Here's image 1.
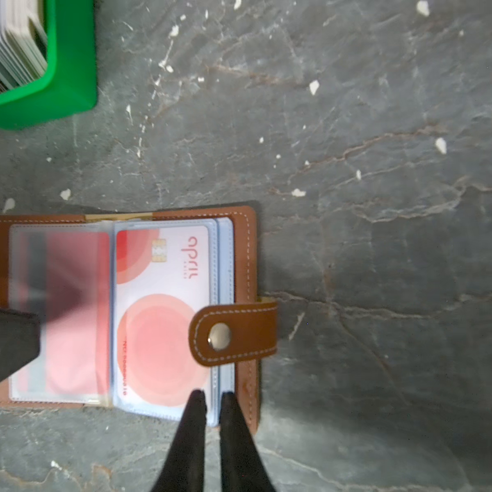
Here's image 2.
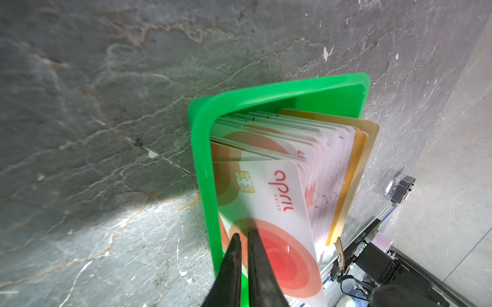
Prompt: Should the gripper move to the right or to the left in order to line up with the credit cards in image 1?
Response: Left.

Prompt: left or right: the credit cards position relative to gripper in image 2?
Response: Right.

